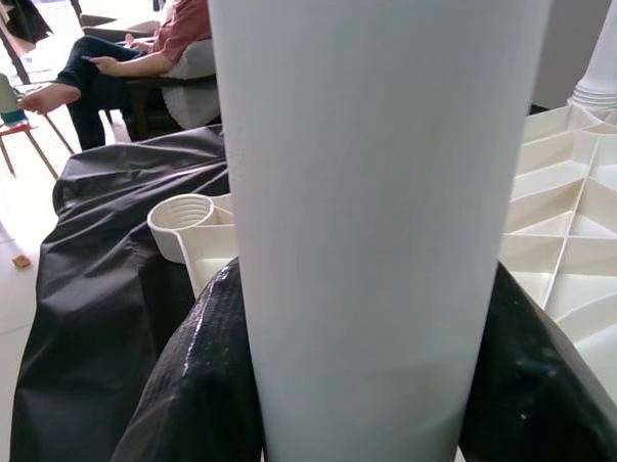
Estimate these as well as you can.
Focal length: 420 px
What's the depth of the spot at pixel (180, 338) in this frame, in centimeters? 6.1 centimeters or so.
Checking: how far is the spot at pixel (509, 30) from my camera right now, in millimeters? Roughly 49 millimeters from the viewpoint.
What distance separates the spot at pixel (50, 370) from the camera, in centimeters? Approximately 25.4 centimeters.
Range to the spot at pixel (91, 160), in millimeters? The spot at pixel (91, 160) sits about 535 millimeters away.
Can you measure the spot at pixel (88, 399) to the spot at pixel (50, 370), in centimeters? Looks like 3.8 centimeters.
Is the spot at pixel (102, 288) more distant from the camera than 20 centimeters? Yes
